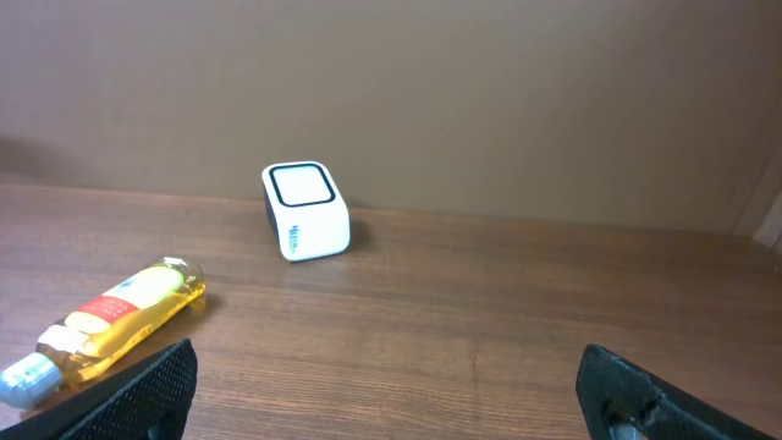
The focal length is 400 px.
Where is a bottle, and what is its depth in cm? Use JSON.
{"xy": [88, 340], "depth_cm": 29.9}
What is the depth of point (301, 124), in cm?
58.4
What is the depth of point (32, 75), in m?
0.584
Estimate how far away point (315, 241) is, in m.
0.481
